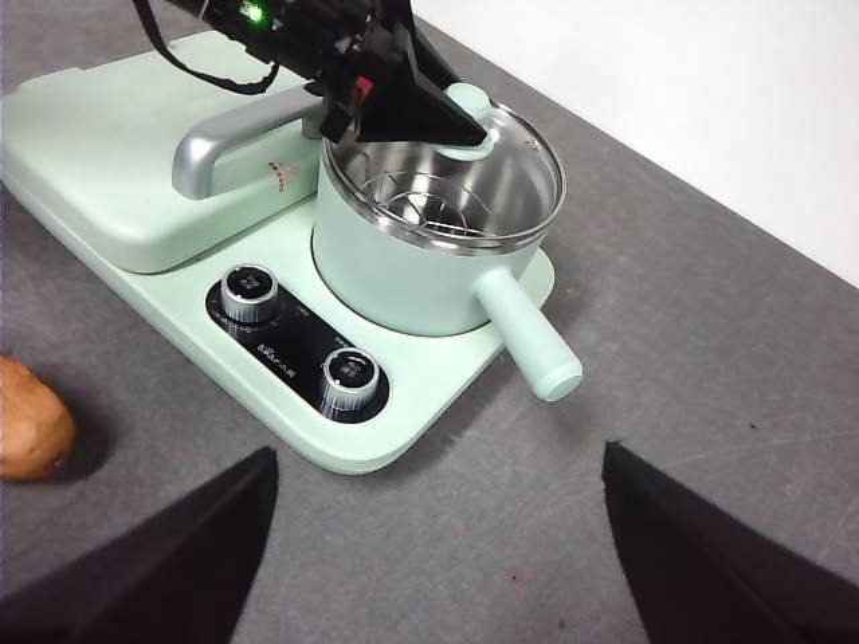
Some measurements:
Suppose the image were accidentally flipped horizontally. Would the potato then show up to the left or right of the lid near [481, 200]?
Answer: right
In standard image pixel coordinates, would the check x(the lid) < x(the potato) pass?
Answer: no
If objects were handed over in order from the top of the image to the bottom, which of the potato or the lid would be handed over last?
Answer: the potato
